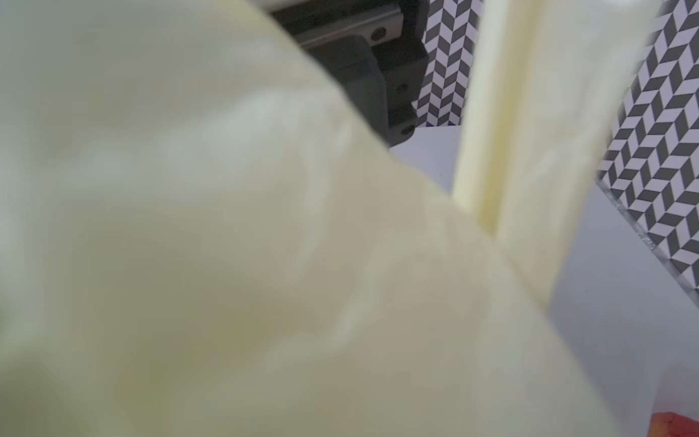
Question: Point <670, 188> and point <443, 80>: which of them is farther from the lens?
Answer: point <443, 80>

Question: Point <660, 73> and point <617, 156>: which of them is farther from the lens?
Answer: point <617, 156>

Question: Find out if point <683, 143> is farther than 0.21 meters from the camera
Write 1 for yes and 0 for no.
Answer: 1

